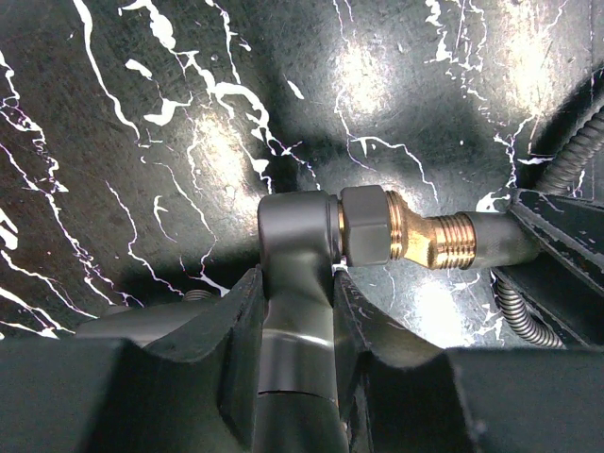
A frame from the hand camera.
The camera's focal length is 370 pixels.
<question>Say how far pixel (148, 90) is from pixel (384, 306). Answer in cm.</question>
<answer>About 17.4 centimeters.</answer>
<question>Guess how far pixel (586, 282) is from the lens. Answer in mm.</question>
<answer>About 110 millimeters.</answer>
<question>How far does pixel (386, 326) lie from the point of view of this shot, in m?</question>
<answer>About 0.089 meters.</answer>
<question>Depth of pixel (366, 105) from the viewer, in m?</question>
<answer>About 0.172 meters.</answer>
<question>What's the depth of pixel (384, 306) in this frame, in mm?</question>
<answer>About 227 millimeters.</answer>
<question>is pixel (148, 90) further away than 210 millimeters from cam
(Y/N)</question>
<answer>N.</answer>
